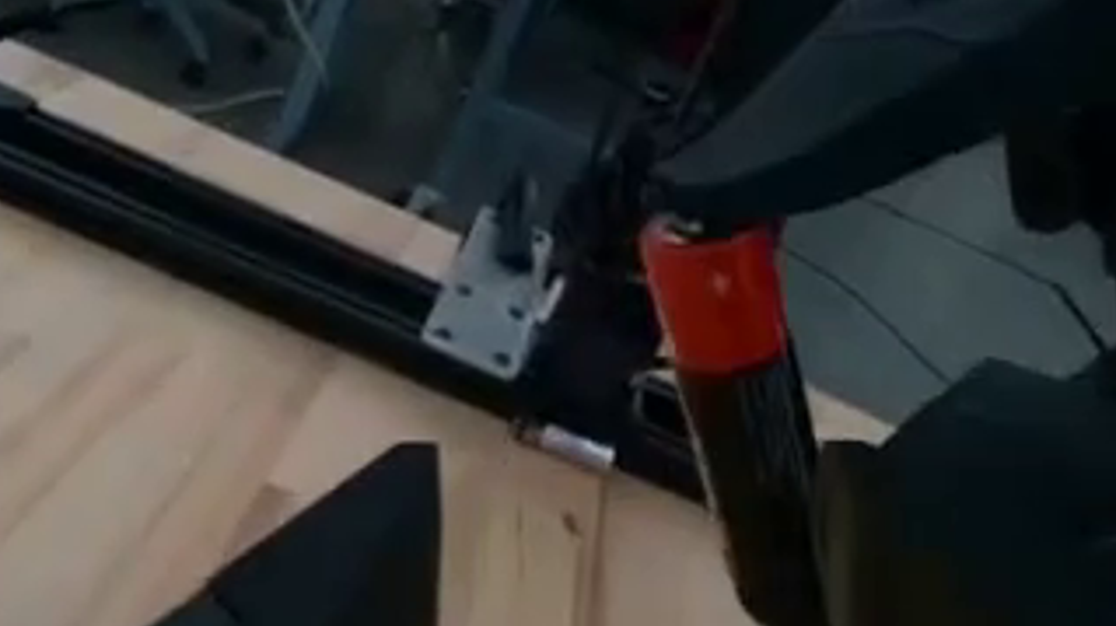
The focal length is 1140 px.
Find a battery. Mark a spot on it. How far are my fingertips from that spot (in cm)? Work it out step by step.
Where the fingertips would meet: at (620, 495), depth ≈ 11.0 cm
Battery: at (711, 271), depth ≈ 12.0 cm
Ahead = object depth - fingertip depth = 12.0 - 11.0 = 1.0 cm
Right of the fingertips ≈ 1.1 cm
Down from the fingertips ≈ -2.2 cm
Distance = √(ahead² + right² + down²) = √(1.0² + 1.1² + (-2.2)²) = 2.7 cm
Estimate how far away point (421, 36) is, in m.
3.642
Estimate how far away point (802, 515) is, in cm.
12.6
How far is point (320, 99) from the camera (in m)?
2.895
